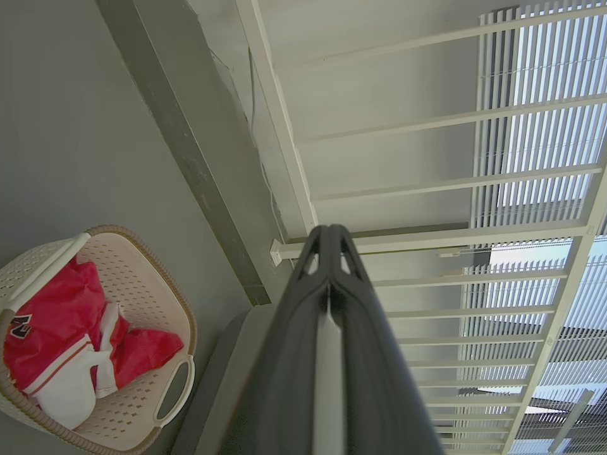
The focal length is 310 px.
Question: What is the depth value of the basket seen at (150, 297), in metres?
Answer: 0.520

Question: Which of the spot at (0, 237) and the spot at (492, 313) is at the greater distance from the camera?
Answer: spot at (492, 313)

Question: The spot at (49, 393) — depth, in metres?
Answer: 0.384

